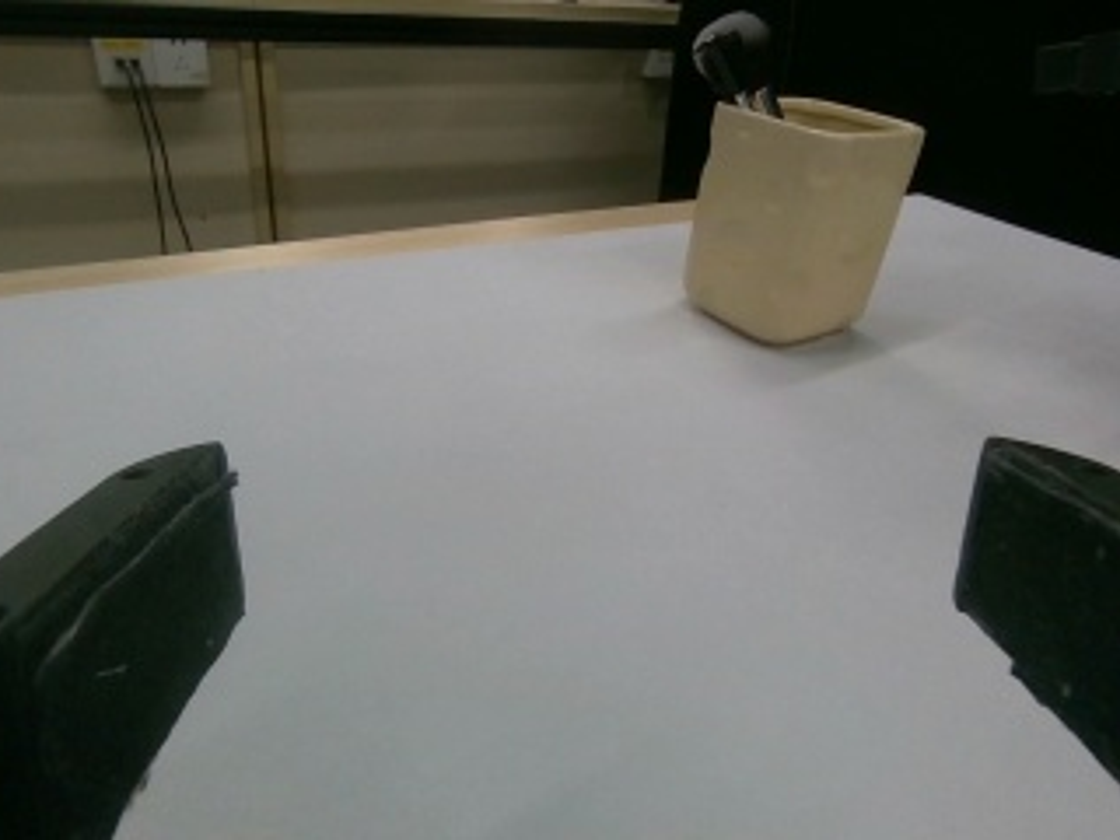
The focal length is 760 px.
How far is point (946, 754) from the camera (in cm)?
19.6
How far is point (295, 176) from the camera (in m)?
1.477
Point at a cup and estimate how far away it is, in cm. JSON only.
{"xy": [799, 218], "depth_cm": 35.3}
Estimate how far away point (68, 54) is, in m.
1.177
